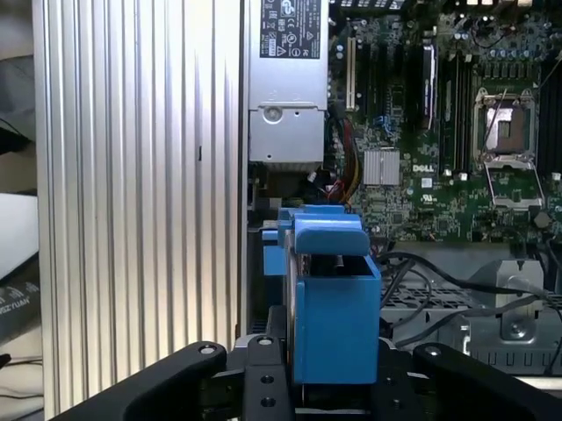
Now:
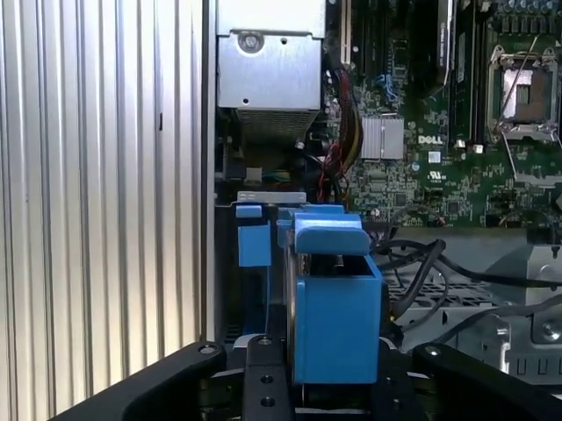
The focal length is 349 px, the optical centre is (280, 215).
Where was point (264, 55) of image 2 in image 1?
[283, 123]
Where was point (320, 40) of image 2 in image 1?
[323, 111]
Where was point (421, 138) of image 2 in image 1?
[415, 166]
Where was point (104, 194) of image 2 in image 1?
[155, 212]
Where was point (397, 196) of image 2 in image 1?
[394, 216]
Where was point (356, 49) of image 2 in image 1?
[359, 95]
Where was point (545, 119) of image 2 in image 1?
[524, 150]
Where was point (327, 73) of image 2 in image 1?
[334, 119]
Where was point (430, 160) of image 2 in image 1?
[423, 185]
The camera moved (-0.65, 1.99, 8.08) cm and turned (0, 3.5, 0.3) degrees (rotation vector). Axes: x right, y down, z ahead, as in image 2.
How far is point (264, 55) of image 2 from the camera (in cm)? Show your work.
Same point in image 1: (283, 123)
Lens distortion: small
Corrected for the turn = (283, 123) rotated by (0, -3.5, -0.3) degrees = (261, 123)
Disparity in y = 123 − 55 = 68 px
Pixels from centre = 123 − 215 = -92 px
Depth = (focal length × move down − pixels from centre × move ahead) / disparity = (349 × 1.99 − (-92) × 8.08) / 68 = (694.51 − (-743.36)) / 68 = 1437.87 / 68 = 21.1 cm
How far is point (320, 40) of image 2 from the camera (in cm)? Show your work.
Same point in image 1: (323, 111)
Lens distortion: small
Corrected for the turn = (323, 111) rotated by (0, -3.5, -0.3) degrees = (301, 111)
Disparity in y = 111 − 40 = 71 px
Pixels from centre = 111 − 215 = -104 px
Depth = (focal length × move down − pixels from centre × move ahead) / disparity = (349 × 1.99 − (-104) × 8.08) / 71 = (694.51 − (-840.32)) / 71 = 1534.83 / 71 = 21.6 cm
